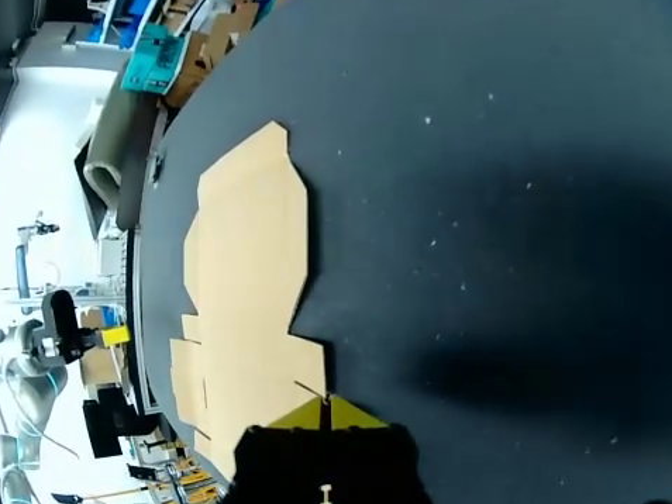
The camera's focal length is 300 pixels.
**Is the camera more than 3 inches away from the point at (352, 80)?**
yep

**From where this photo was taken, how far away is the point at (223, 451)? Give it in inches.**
Roughly 11.6 inches.

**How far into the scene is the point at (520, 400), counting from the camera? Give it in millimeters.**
101 millimeters, roughly.

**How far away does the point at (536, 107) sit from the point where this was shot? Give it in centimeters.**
The depth is 10.6 centimeters.

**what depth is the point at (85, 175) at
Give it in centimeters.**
It's roughly 130.9 centimeters from the lens.

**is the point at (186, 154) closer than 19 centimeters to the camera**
nope

